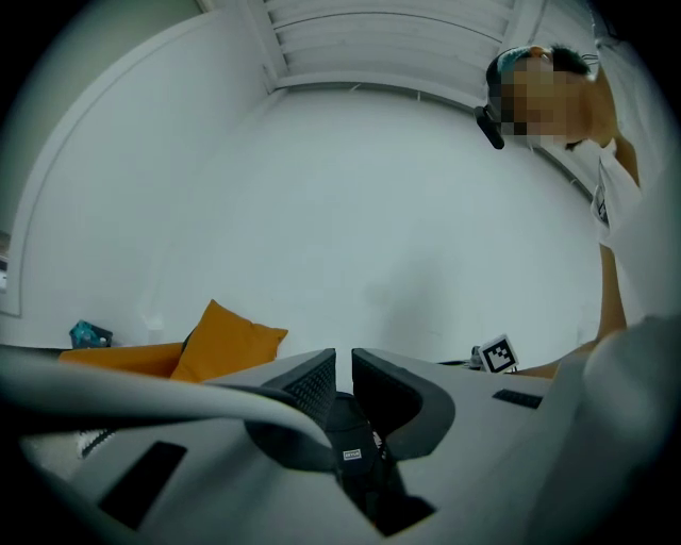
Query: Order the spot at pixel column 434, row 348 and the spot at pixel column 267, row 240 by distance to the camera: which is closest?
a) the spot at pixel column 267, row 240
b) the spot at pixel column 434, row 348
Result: b
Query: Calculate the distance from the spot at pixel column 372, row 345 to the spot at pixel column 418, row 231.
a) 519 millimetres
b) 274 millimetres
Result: a
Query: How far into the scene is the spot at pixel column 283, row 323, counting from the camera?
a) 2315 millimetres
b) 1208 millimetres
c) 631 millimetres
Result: c
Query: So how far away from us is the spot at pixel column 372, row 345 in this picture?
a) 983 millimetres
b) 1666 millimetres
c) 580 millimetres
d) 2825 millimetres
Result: c
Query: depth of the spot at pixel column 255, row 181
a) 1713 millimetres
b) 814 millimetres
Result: b
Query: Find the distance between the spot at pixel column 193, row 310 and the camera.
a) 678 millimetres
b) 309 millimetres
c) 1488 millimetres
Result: a
